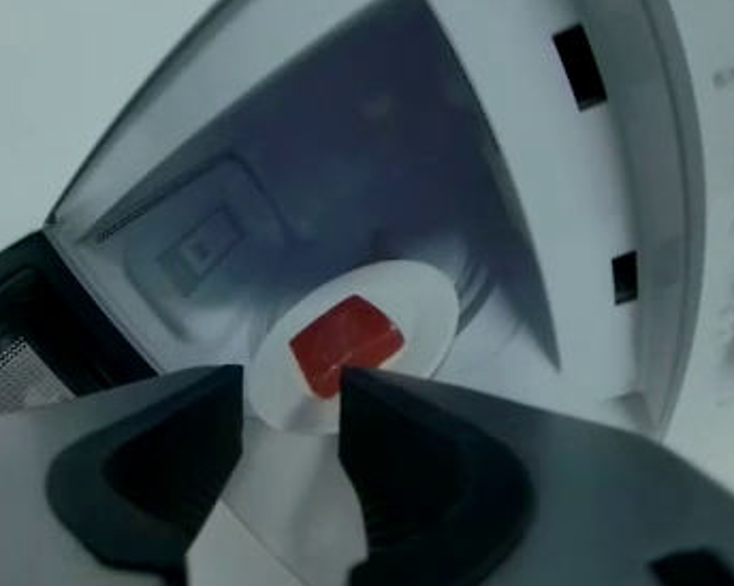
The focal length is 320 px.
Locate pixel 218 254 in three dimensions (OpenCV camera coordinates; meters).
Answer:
(-0.178, -0.042, 0.363)

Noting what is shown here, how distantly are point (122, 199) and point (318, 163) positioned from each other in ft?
0.91

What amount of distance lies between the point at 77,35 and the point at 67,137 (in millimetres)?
197

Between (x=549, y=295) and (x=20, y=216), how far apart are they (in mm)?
542

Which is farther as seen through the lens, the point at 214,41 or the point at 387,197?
the point at 387,197

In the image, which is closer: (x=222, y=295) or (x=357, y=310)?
(x=357, y=310)

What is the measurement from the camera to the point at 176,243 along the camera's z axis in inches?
12.13

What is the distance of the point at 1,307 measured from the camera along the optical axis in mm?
142

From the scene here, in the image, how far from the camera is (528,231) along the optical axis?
0.11 m

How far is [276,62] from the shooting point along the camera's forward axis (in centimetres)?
8.5

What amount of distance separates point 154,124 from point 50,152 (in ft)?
1.32

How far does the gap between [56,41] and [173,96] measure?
0.52 m

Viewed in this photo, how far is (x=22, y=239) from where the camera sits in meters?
0.16

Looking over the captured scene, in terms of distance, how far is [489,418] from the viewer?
83 mm

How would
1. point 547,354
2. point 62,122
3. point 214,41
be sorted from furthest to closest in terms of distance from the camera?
point 62,122 → point 547,354 → point 214,41

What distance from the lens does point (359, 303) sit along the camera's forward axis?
0.750ft

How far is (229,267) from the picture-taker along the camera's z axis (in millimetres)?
371

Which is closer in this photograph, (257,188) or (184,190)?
(184,190)

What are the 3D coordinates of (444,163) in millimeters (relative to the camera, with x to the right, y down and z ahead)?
(85, -131, 322)

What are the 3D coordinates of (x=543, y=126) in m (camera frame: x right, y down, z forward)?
(0.054, -0.045, 0.085)

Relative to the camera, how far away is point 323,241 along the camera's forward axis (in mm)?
426

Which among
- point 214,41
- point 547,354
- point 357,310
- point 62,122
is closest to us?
point 214,41

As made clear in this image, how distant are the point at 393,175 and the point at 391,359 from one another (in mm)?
235
